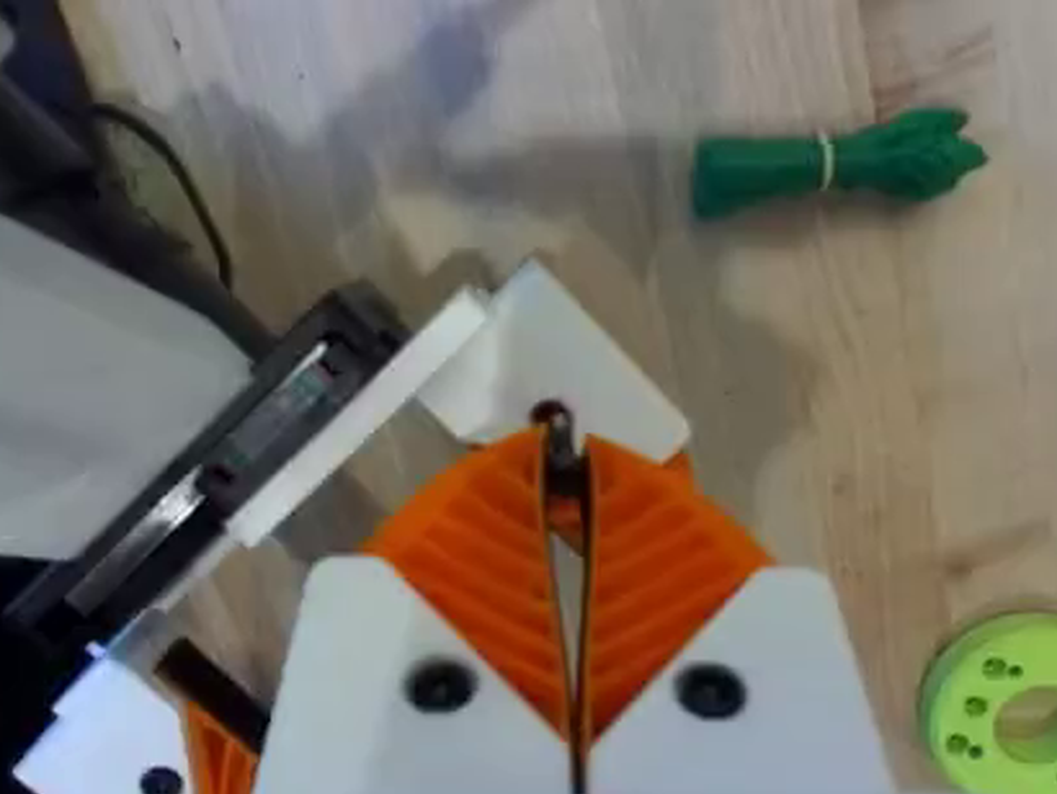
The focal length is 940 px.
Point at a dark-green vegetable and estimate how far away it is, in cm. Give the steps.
Location: (839, 168)
Opposite edges: (691, 186), (980, 146)
Size in pixels = sqrt((980 - 691)^2 + (186 - 146)^2) = 292 px
Physical size: about 10.0 cm
Distance = focal length * physical size / size in pixels = 940 * 10.0 / 292 = 32.2 cm
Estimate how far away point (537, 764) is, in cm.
11.0
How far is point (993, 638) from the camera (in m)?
0.395
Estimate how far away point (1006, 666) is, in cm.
39.7
